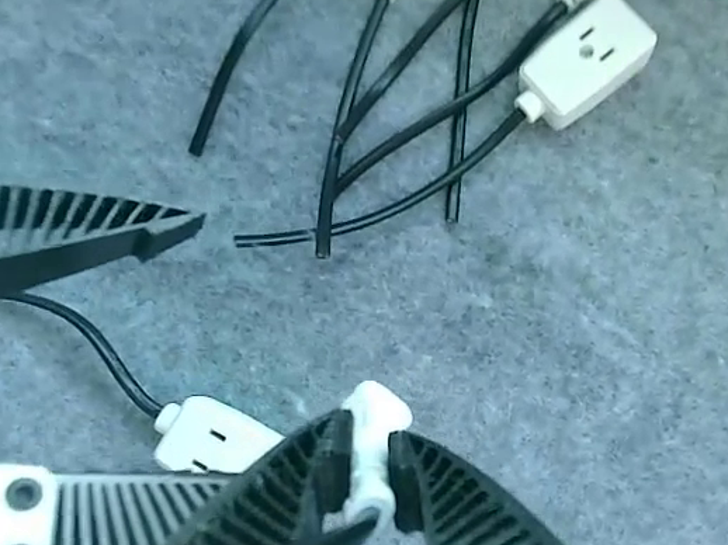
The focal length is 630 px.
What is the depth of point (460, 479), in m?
0.107
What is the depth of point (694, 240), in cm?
23.5
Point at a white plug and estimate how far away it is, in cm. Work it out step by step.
Location: (600, 49)
Edges: (524, 111), (639, 17)
Apparent span = sqrt((639 - 524)**2 + (111 - 17)**2) = 149 px
Real span ~ 5.1 cm
Distance from the camera = focal length * real span / apparent span = 630 * 5.1 / 149 = 21.6 cm
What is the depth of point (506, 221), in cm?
23.6
